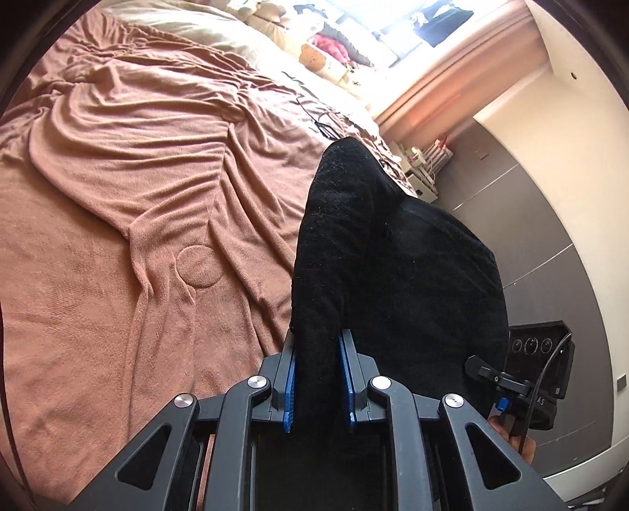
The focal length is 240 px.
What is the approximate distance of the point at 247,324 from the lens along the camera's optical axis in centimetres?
25.0

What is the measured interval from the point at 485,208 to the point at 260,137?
1.682m

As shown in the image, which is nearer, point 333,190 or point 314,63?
point 333,190

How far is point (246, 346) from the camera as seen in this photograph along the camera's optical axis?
0.779 feet

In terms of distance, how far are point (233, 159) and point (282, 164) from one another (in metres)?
0.122

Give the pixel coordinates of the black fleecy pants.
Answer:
(392,267)

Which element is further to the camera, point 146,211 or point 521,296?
point 521,296

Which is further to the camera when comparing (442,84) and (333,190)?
(442,84)

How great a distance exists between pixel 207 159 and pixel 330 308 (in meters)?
0.345

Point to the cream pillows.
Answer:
(205, 35)

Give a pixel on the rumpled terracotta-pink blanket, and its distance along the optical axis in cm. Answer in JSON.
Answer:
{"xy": [138, 203], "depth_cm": 21.8}

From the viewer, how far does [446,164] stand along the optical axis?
1692 millimetres

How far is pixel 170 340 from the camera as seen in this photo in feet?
0.619

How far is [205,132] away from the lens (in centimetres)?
35.6

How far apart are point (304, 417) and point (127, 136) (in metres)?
0.420

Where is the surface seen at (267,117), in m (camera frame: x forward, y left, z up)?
(0.474, 0.111, 0.357)

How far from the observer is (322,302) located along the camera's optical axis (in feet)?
0.368

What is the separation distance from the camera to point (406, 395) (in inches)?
2.66

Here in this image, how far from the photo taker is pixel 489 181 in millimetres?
1394

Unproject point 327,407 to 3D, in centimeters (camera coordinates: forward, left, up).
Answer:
(9.9, -0.5, -6.2)
